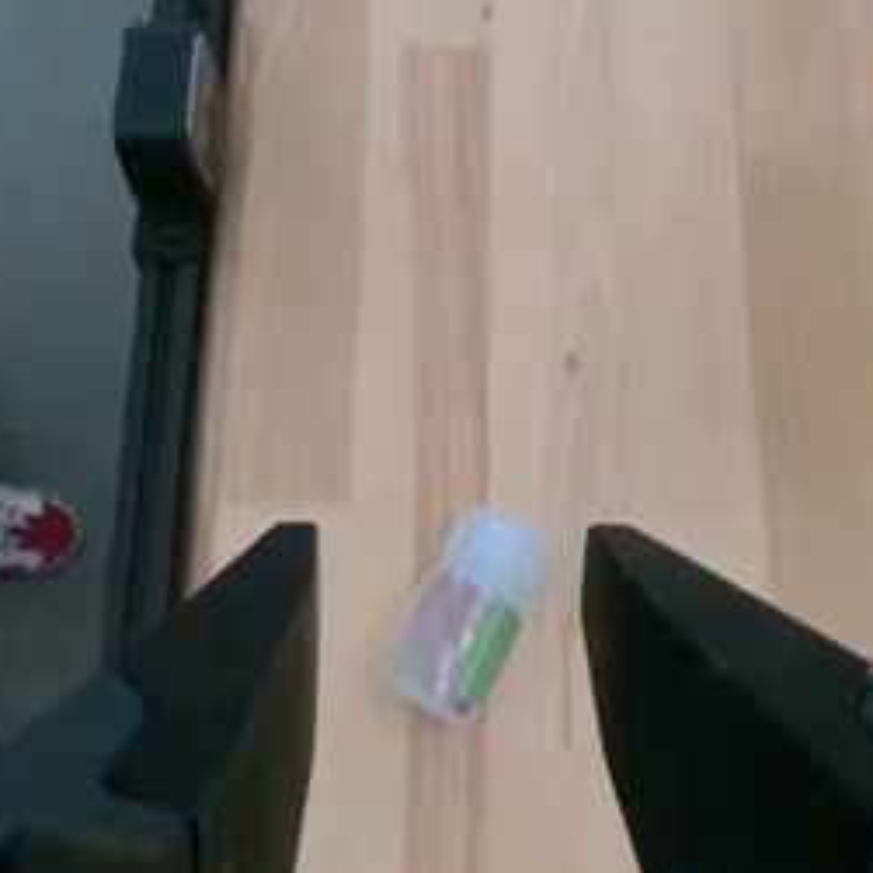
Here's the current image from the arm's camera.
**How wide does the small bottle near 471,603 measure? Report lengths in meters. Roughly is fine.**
0.03 m.

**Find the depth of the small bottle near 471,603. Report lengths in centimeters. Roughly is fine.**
34 cm.

